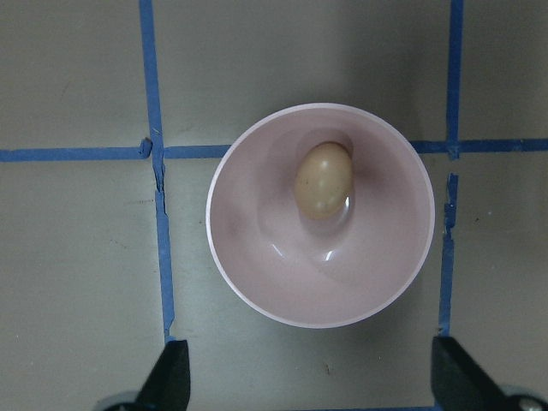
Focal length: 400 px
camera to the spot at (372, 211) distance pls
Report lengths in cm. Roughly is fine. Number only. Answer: 31
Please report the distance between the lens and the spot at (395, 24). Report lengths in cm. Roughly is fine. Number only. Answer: 30
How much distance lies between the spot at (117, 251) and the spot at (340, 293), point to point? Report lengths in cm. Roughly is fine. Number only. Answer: 18
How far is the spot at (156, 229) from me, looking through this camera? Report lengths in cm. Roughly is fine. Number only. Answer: 33
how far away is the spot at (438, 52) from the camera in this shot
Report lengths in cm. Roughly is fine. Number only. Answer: 31
